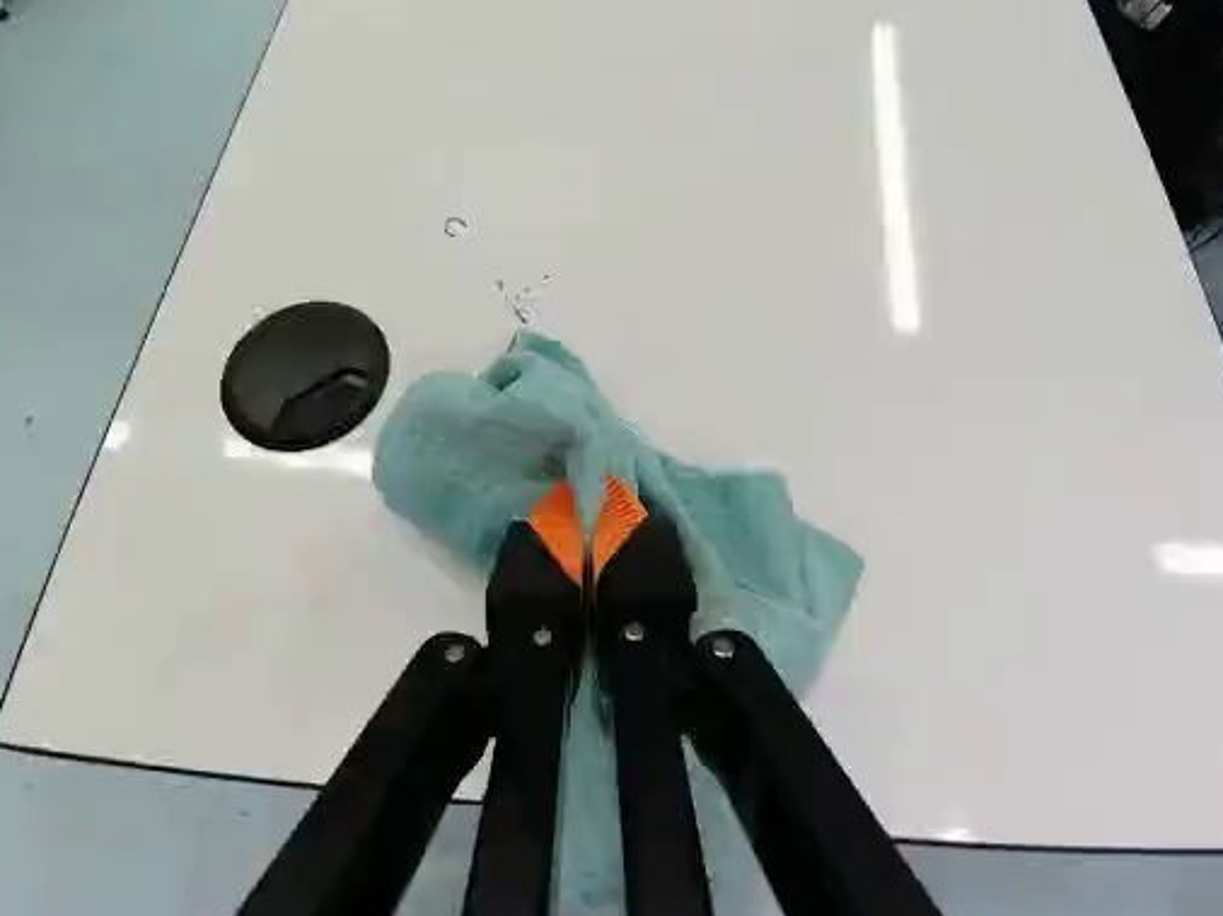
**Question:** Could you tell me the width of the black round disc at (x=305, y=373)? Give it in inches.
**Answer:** 3.5 inches

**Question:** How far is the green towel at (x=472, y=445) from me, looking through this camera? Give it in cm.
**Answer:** 18.4 centimetres

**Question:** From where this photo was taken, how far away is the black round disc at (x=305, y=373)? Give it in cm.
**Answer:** 31.0 centimetres

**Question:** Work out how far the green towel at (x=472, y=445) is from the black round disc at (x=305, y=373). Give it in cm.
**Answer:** 17.3 centimetres

